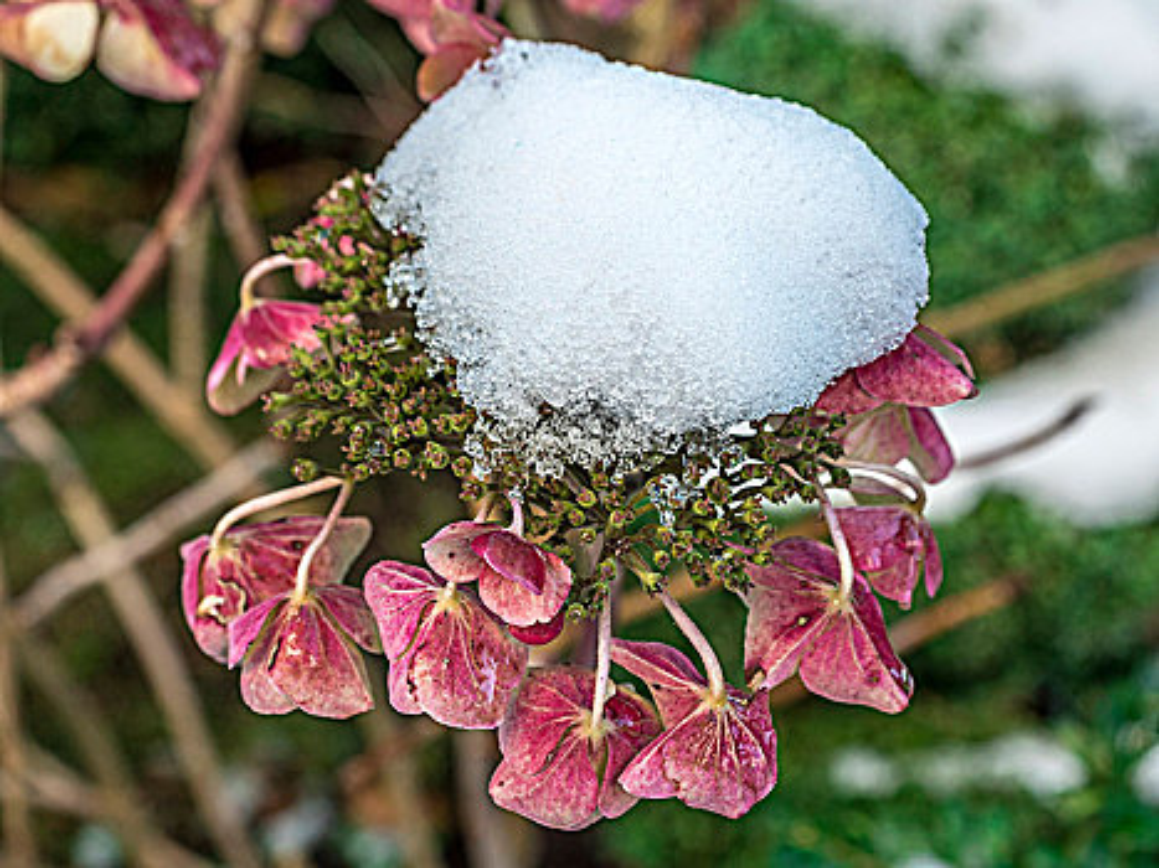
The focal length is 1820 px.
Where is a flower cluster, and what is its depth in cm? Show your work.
Position in the image: (562, 554)
Opposite edges: (227, 517), (934, 591)
Apparent size = √((934 − 227)² + (591 − 517)²) = 711 px
True size ≈ 10.3 cm
Depth = focal length × true size ÷ apparent size = 1820 × 10.3 ÷ 711 = 26.4 cm
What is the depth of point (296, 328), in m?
0.291
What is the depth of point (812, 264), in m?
0.268
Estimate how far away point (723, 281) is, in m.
0.262
